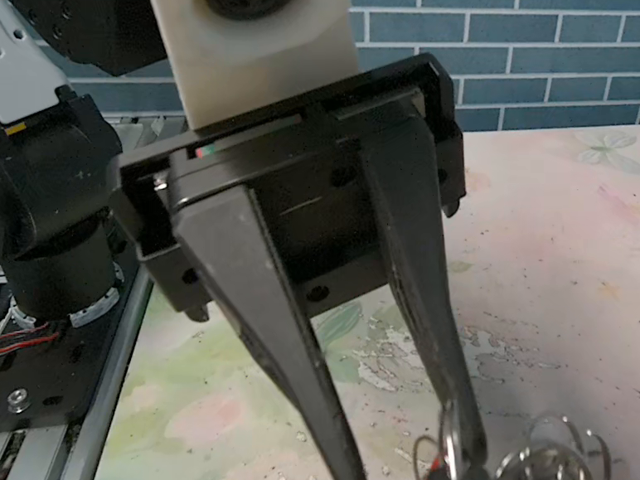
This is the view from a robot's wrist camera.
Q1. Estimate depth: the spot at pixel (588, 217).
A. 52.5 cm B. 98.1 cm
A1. A. 52.5 cm

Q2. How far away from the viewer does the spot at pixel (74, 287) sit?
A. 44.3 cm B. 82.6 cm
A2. A. 44.3 cm

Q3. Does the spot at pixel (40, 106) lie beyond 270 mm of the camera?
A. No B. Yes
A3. B. Yes

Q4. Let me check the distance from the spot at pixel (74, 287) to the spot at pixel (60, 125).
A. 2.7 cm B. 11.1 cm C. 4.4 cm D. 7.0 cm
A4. B. 11.1 cm

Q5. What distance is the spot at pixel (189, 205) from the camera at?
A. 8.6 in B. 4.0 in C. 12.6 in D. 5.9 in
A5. D. 5.9 in

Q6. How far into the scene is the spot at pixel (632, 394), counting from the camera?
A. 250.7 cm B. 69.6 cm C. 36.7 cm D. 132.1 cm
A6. C. 36.7 cm

